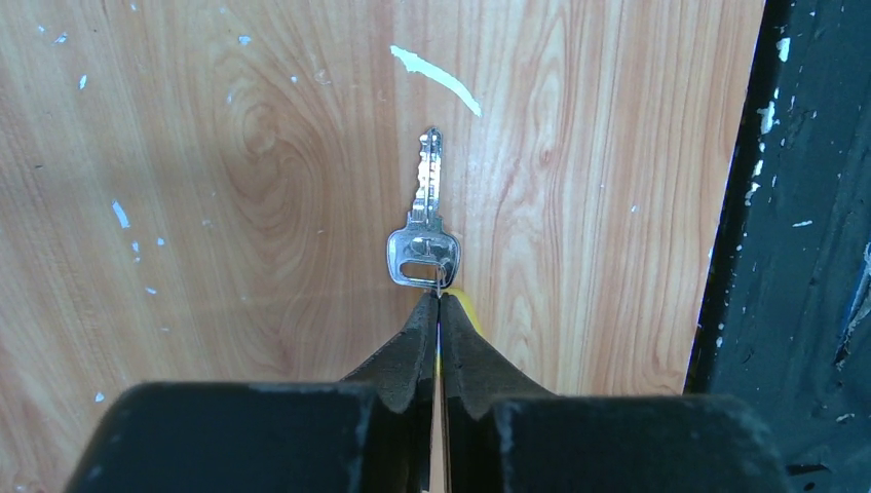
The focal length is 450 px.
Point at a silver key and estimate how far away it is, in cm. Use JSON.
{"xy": [421, 243], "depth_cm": 15.3}
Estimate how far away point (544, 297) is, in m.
0.173
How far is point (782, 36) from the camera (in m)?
0.152
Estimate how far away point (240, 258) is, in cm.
14.7
